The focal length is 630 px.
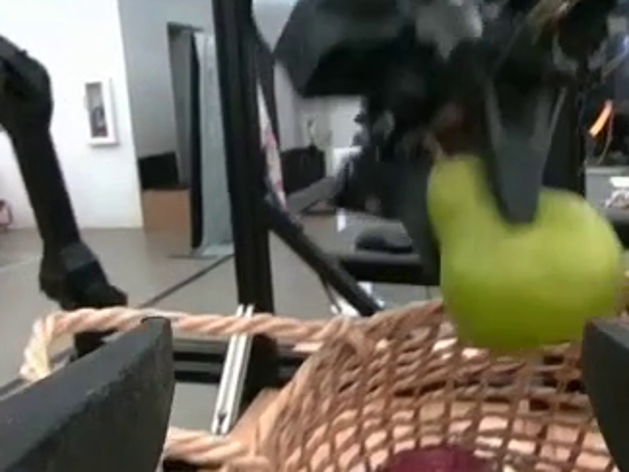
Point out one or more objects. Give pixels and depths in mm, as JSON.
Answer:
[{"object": "pear", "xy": [529, 270], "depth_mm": 247}]

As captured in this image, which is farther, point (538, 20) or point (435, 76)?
point (435, 76)

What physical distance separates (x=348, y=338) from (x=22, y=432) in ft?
0.928

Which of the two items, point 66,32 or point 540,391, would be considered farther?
point 66,32

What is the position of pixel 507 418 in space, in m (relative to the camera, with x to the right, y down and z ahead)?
(0.147, 0.139, 0.474)

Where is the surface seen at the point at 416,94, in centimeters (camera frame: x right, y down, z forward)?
(5.0, -6.9, 30.5)

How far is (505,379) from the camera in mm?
452

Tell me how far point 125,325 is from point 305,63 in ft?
0.521

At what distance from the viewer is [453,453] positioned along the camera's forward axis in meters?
0.459

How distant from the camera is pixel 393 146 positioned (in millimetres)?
324

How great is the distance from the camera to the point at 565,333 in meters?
0.253

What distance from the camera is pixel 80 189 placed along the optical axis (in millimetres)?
5927

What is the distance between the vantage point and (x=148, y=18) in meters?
5.764

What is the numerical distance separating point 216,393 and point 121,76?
5386 mm

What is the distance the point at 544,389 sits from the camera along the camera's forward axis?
17.74 inches

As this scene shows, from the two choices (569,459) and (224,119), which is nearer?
(569,459)

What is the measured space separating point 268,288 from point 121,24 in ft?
17.850

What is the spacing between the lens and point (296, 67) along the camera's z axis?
0.299 metres
